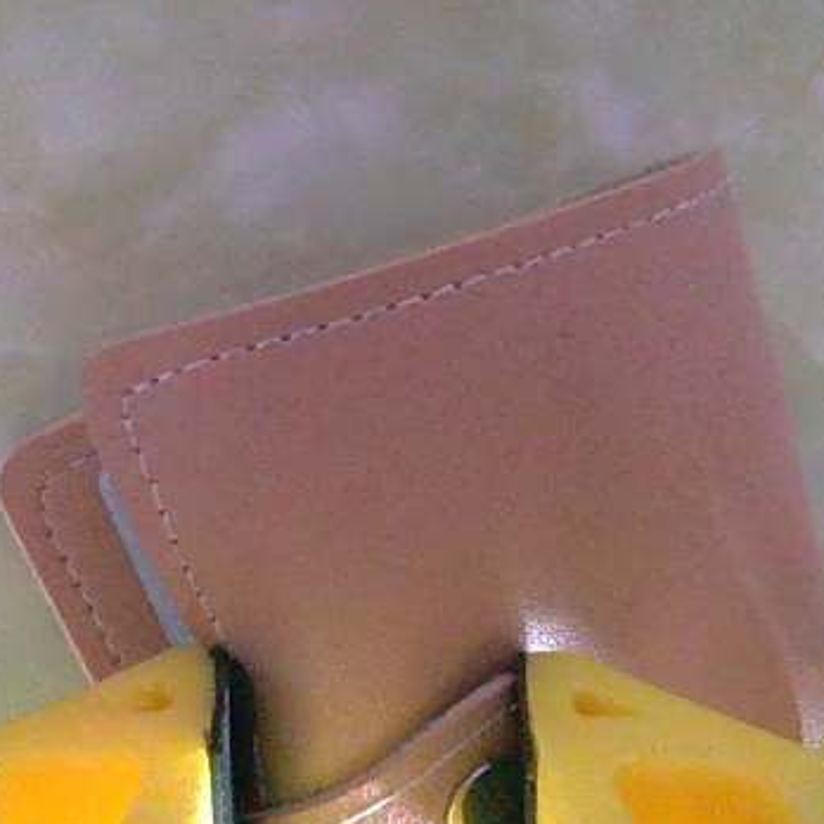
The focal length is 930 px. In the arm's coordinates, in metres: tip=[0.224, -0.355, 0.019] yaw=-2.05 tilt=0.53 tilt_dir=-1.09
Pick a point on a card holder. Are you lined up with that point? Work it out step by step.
Card holder: at (462, 479)
Going straight down, the gripper lands at: (377, 650)
Offset right in the picture ≈ 0.005 m
Offset up in the picture ≈ 0.019 m
Picture right, in the arm's axes = (cos(yaw), sin(yaw)) = (cos(-2.05), sin(-2.05)) = (-0.461, -0.887)
Picture up, in the arm's axes = (-sin(yaw), cos(yaw)) = (0.887, -0.461)
Move = offset right × picture right + offset up × picture up = 0.005 × (-0.461, -0.887) + 0.019 × (0.887, -0.461) = (0.015, -0.013) m
Goal = tip + move = (0.224, -0.355) + (0.015, -0.013) = (0.239, -0.368) m
Length of the move = √(0.015² + (-0.013)²) = 0.01985 m
Lined up (within 0.02 m)? 0.01985 < 0.02, so yes
